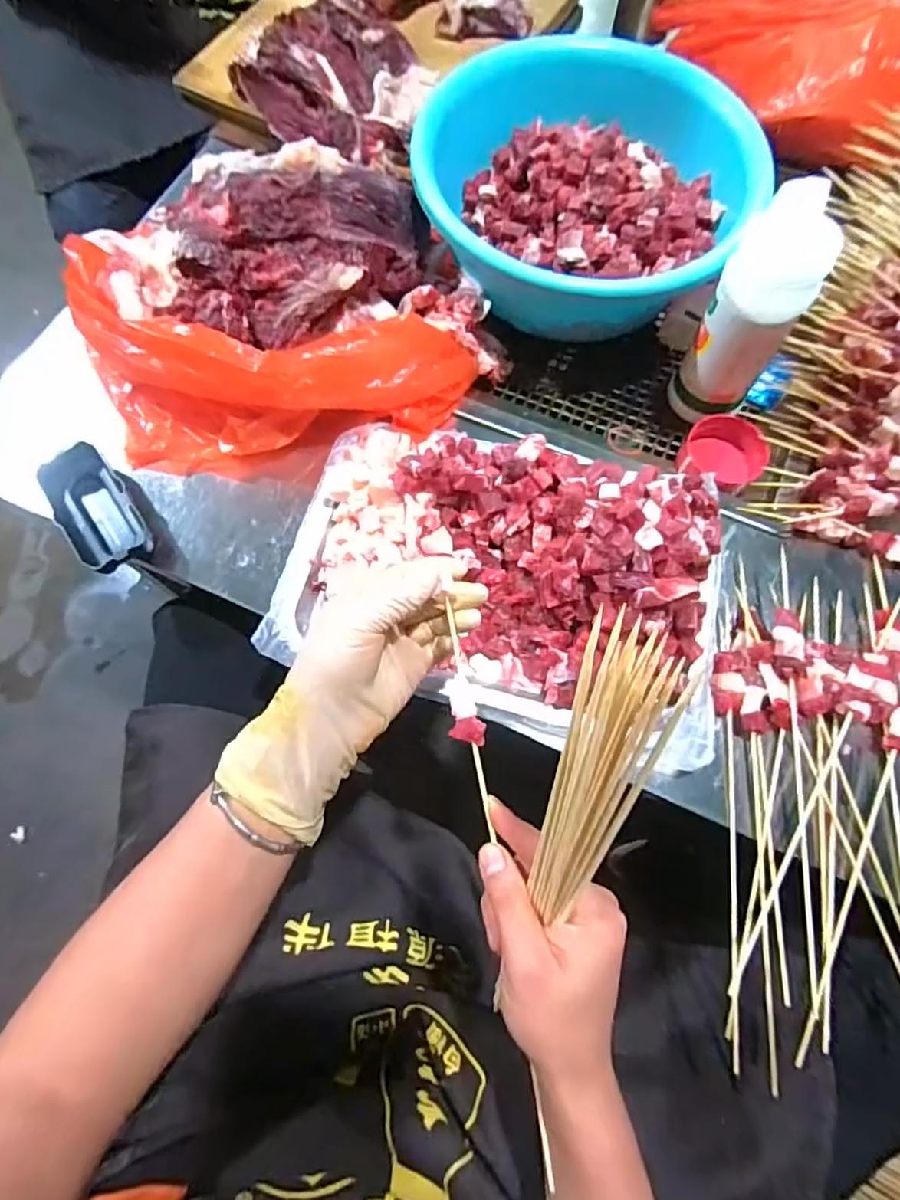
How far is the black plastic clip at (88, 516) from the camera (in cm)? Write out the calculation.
Opposite edges: (63, 451), (125, 564)
Real span: about 10.0 cm
Span in the image = sqrt((125 - 63)^2 + (564 - 451)^2) = 129 px
Focal length: about 570 px
Distance from the camera = focal length * real span / span in the image = 570 * 10.0 / 129 = 44.2 cm
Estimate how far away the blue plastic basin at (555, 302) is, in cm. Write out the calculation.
Opposite edges: (412, 182), (775, 182)
Real span: about 34.0 cm
Span in the image = 775 - 412 = 363 px
Distance from the camera = focal length * real span / span in the image = 570 * 34.0 / 363 = 53.4 cm
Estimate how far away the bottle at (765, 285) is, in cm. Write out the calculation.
Opposite edges: (829, 181), (688, 421)
Real span: about 21.1 cm
Span in the image = sqrt((829 - 688)^2 + (421 - 181)^2) = 278 px
Distance from the camera = focal length * real span / span in the image = 570 * 21.1 / 278 = 43.3 cm
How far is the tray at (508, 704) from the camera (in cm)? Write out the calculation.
Opposite edges: (287, 555), (714, 710)
Real span: about 31.9 cm
Span in the image = sqrt((714 - 287)^2 + (710 - 555)^2) = 454 px
Distance from the camera = focal length * real span / span in the image = 570 * 31.9 / 454 = 40.1 cm
